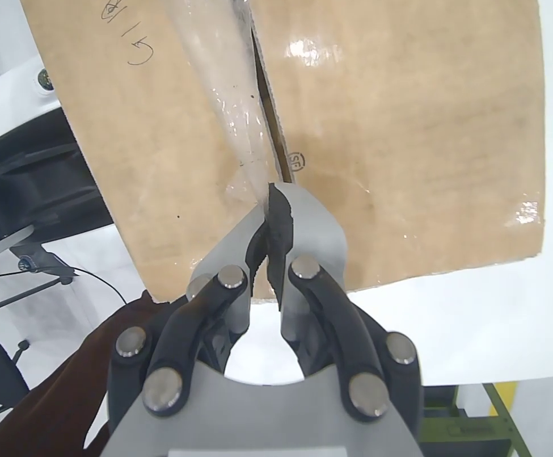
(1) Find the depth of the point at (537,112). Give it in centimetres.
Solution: 10.8
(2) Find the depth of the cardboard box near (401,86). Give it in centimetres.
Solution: 11.2
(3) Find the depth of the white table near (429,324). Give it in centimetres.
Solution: 35.6
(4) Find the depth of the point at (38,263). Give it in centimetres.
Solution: 75.4
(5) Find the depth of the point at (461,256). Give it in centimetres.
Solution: 14.0
